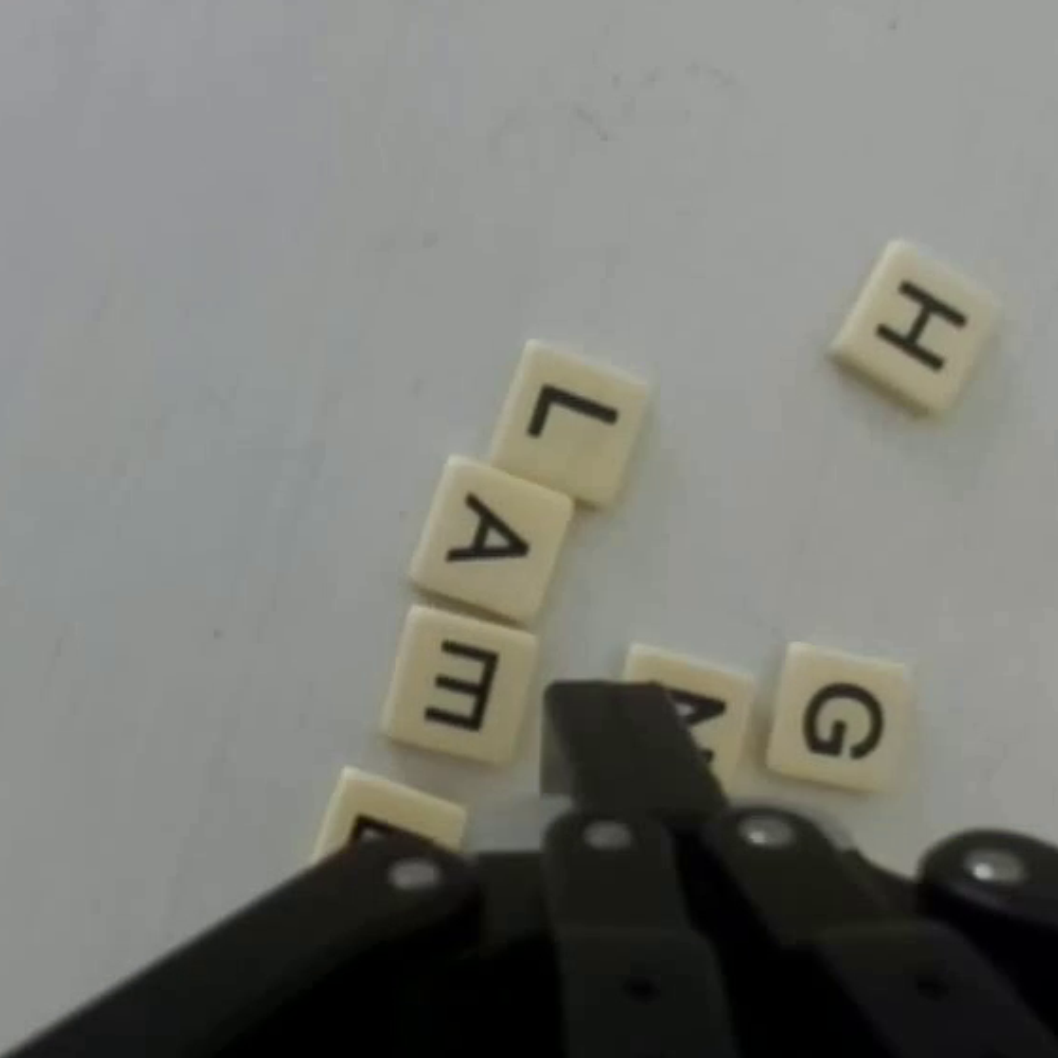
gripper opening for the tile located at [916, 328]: 2cm
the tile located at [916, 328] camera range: 20cm
